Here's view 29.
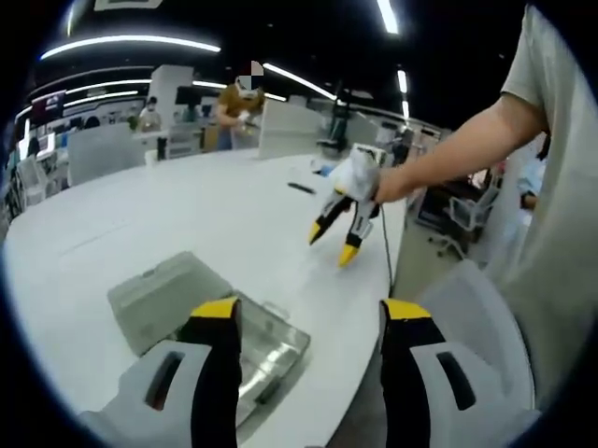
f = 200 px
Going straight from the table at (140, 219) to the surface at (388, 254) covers 63.1 cm.
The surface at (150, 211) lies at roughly 41.9 cm from the camera.
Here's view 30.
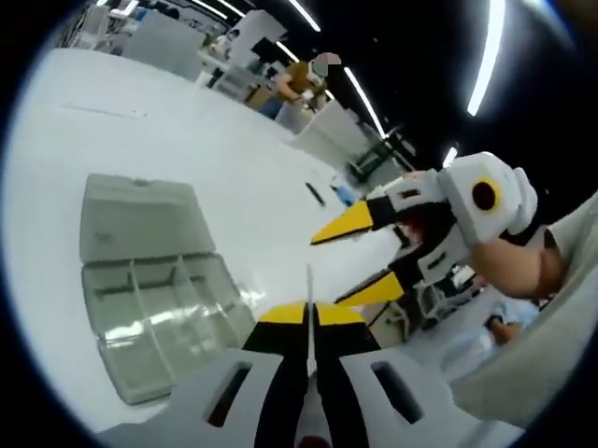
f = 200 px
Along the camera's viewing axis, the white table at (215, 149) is 45.3 cm out.
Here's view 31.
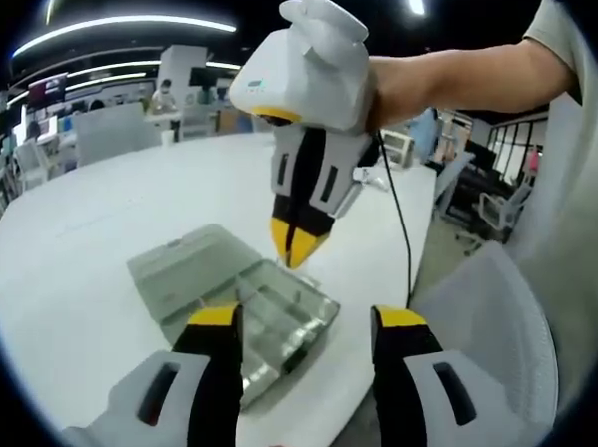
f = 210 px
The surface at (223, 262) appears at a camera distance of 27.1 cm.
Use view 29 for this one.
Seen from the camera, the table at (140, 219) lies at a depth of 37.5 cm.
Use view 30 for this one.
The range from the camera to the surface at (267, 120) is 117.0 cm.
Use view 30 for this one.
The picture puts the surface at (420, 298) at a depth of 211.5 cm.
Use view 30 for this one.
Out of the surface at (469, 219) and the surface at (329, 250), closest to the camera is the surface at (469, 219).
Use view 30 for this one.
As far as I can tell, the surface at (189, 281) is 15.4 cm from the camera.
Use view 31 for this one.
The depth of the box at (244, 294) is 23.3 cm.
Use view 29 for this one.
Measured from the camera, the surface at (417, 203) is 283.0 cm away.
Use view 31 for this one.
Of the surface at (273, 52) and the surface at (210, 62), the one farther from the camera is the surface at (210, 62).
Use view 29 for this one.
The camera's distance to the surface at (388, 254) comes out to 44.6 cm.
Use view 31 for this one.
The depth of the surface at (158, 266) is 24.3 cm.
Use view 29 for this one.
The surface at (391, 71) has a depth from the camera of 313.9 cm.
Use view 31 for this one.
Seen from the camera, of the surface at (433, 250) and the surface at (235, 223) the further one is the surface at (433, 250).
